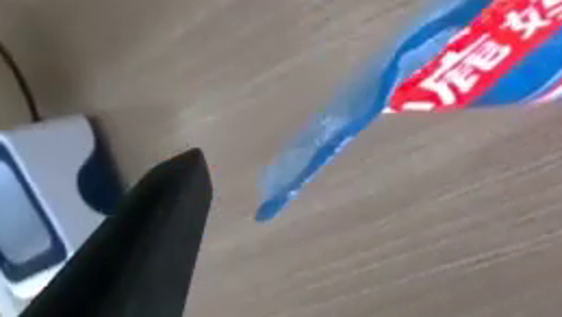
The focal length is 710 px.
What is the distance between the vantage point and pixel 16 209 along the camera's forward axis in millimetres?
503

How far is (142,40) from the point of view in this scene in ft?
1.573

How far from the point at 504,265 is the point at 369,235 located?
0.080 metres

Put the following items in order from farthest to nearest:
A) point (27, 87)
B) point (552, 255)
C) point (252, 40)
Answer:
point (27, 87), point (252, 40), point (552, 255)

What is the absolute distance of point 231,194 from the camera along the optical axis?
0.448m

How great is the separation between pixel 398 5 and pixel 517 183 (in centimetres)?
10.6

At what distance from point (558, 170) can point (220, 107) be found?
213 mm

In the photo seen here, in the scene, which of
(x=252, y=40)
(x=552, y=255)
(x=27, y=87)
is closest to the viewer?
(x=552, y=255)

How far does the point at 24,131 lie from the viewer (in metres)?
0.494

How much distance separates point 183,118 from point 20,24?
16.9 cm

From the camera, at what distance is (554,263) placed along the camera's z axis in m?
0.314

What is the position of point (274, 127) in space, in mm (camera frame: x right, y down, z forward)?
(-2, -18, 417)

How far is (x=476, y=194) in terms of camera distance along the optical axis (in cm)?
33.6

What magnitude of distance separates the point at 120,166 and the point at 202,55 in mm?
115

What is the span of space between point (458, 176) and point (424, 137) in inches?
1.06

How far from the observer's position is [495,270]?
1.101 feet

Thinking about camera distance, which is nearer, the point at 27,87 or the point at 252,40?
the point at 252,40

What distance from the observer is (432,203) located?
35.4cm

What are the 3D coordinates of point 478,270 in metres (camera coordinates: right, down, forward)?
(0.099, 0.056, 0.342)

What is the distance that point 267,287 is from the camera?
44.1 cm

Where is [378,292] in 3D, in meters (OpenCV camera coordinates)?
(0.054, 0.073, 0.384)

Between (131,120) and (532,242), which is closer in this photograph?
(532,242)
